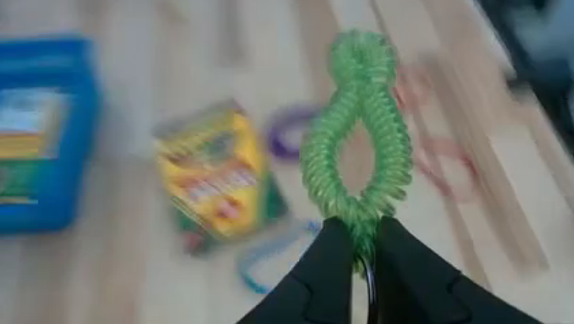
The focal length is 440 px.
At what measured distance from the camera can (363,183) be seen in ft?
1.053

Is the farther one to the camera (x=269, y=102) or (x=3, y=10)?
(x=3, y=10)

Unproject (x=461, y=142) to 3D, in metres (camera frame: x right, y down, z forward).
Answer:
(0.136, -0.015, 0.331)

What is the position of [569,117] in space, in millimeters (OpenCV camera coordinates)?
(226, -36, 334)

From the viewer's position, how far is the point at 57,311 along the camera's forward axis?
0.961 ft

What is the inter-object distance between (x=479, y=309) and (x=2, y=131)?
1.245ft

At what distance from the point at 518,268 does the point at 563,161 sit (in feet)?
0.321

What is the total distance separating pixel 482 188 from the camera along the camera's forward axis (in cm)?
30.8

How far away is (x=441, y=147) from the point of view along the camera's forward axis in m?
0.331

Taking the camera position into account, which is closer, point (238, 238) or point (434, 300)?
point (434, 300)

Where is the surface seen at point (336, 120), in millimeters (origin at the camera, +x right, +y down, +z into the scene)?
(14, -12, 124)

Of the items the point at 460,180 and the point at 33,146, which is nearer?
the point at 460,180

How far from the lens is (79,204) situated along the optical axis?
337 mm

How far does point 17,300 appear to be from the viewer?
300 millimetres

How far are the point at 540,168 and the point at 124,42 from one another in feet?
1.253

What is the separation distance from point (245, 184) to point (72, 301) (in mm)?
134

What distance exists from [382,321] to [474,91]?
31.9cm

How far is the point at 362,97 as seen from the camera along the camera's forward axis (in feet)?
0.415

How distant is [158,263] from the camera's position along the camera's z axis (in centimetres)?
30.4

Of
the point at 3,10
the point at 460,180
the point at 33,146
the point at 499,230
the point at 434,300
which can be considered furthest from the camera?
the point at 3,10

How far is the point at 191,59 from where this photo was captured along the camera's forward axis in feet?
1.352

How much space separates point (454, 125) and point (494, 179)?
5.4cm

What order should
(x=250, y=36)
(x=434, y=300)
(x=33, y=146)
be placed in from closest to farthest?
(x=434, y=300) → (x=33, y=146) → (x=250, y=36)
